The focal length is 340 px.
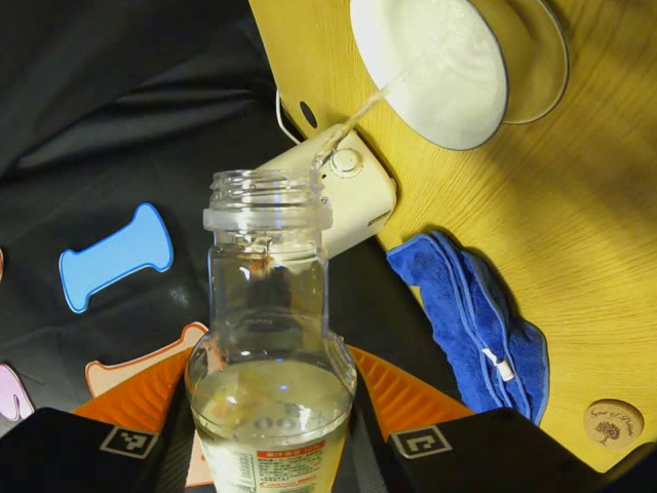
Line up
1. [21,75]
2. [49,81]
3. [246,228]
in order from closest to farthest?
[246,228] → [21,75] → [49,81]

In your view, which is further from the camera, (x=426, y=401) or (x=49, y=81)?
(x=49, y=81)

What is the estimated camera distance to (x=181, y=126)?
2.101 ft

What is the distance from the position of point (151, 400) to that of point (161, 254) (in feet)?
1.587

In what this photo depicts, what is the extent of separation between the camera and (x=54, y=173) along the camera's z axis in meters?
0.571

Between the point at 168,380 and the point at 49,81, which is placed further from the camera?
the point at 49,81

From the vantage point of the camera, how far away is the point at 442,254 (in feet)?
1.086

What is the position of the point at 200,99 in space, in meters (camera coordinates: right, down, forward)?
(-0.289, -0.388, 0.649)

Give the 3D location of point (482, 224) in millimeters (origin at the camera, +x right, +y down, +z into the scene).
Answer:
(137, -19, 267)

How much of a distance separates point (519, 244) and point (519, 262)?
0.020 metres

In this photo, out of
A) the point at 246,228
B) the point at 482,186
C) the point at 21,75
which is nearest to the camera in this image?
the point at 246,228

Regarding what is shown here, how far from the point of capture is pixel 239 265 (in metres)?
0.096

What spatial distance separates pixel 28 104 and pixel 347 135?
66.7cm

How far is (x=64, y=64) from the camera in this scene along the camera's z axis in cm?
38.3

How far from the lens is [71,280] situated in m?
0.487

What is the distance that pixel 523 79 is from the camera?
13.6cm

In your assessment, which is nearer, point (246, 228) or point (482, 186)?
point (246, 228)

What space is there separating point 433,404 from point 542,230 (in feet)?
0.572

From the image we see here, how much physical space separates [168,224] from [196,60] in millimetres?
460

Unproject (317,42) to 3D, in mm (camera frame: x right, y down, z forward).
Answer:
(-3, -279, 329)

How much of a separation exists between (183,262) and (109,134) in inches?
17.09

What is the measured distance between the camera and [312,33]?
0.322 meters

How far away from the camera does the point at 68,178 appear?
56.9cm
